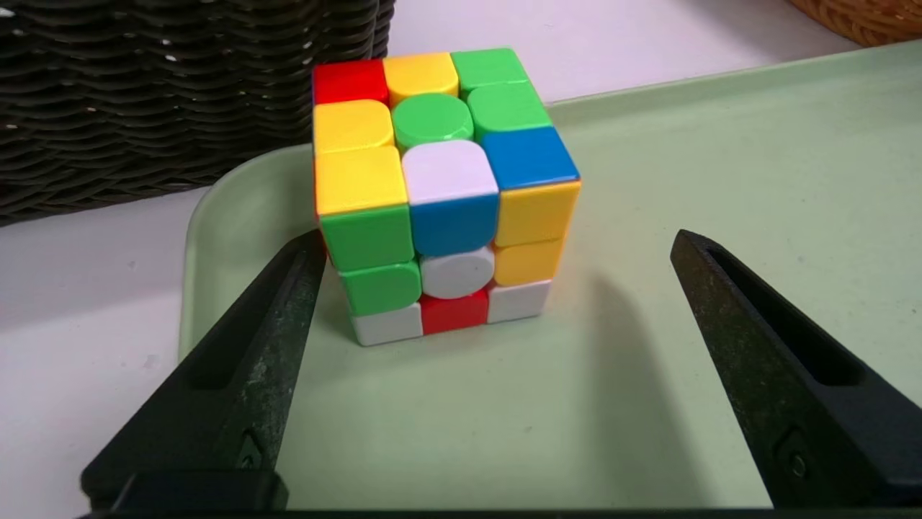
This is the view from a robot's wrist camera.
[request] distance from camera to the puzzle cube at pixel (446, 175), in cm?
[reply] 10.1 centimetres
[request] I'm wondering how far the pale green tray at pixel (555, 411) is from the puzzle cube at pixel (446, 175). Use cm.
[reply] 7.1 centimetres
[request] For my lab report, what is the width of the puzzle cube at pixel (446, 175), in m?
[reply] 0.056 metres
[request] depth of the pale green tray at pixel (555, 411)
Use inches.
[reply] 5.0 inches
